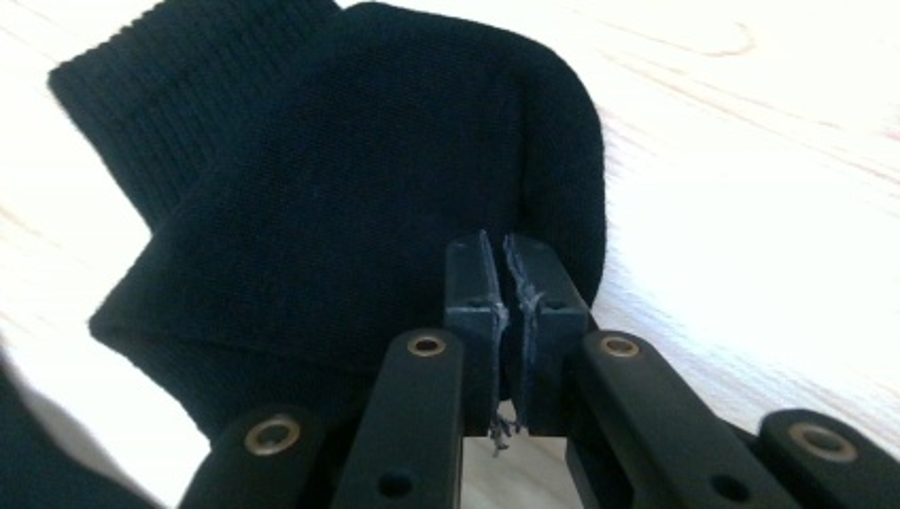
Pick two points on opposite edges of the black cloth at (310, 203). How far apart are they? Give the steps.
Actual size: about 9.9 cm
Edges: (149, 223), (602, 169)
Size in the image = sqrt((602 - 149)^2 + (223 - 169)^2) = 456 px
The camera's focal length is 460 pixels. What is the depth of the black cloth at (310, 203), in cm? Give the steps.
Distance = focal length * actual size / size in the image = 460 * 9.9 / 456 = 10.0 cm
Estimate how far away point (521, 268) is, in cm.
8.6
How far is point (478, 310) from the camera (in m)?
0.074
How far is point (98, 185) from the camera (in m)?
0.120
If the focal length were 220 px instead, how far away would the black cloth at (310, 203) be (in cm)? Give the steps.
Distance = focal length * actual size / size in the image = 220 * 9.9 / 456 = 4.8 cm
